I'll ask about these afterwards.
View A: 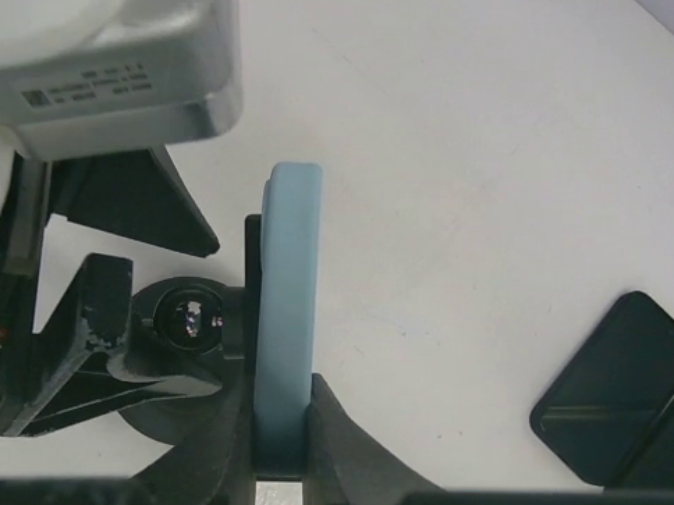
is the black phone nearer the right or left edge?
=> Right
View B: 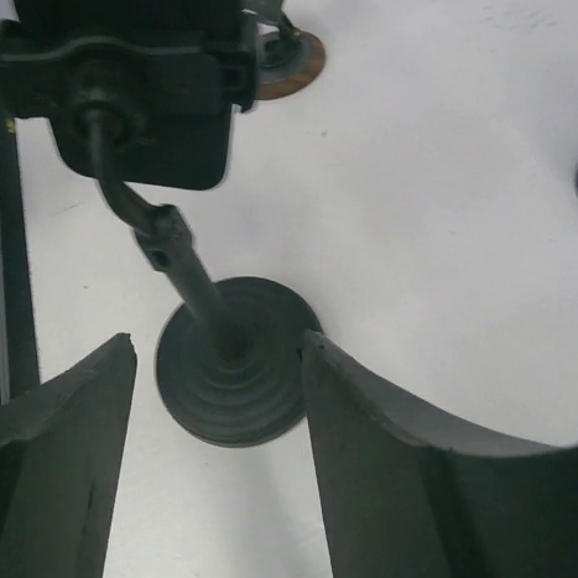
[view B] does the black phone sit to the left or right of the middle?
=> Left
